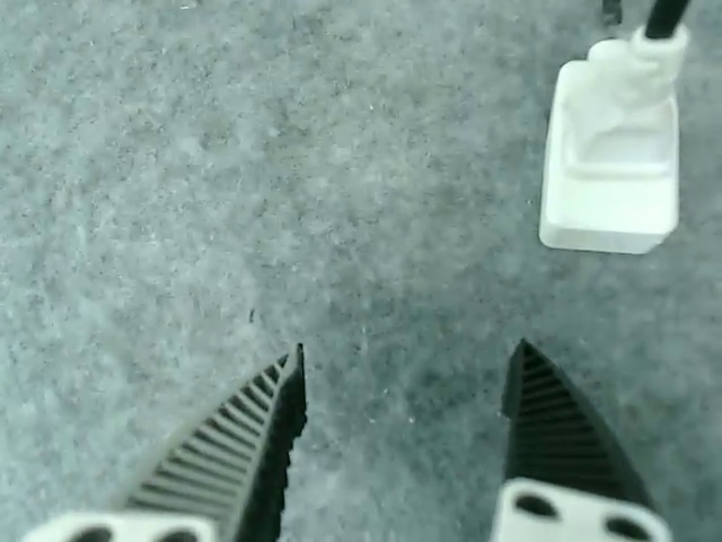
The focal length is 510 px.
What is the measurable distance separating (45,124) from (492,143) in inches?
6.99

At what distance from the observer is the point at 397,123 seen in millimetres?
168

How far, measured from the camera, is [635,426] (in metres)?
0.13

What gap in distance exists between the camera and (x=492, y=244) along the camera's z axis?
151mm

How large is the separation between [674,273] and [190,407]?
14.7cm

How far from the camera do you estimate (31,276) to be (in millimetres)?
192

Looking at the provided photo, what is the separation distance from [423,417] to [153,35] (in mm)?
179

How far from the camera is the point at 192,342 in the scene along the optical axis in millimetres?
169

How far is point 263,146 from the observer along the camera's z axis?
179mm

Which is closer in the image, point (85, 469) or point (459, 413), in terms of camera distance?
point (459, 413)

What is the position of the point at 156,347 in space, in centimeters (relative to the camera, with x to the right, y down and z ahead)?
(-6.8, 2.6, 17.2)

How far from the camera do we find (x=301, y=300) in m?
0.16

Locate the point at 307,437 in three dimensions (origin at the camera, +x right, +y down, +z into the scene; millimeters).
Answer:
(-15, 50, 152)

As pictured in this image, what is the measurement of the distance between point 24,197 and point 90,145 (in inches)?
1.35

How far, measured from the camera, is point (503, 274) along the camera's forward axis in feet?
0.48

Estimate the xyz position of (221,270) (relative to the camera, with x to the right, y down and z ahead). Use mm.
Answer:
(-46, 0, 172)

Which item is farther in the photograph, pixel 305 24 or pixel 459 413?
pixel 305 24

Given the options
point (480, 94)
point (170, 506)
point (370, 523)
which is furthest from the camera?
point (480, 94)

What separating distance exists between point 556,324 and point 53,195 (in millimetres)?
187

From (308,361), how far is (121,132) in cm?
11.8

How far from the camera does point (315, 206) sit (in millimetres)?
169

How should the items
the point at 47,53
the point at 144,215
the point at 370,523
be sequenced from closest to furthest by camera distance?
the point at 370,523, the point at 144,215, the point at 47,53

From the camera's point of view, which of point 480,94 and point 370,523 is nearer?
point 370,523
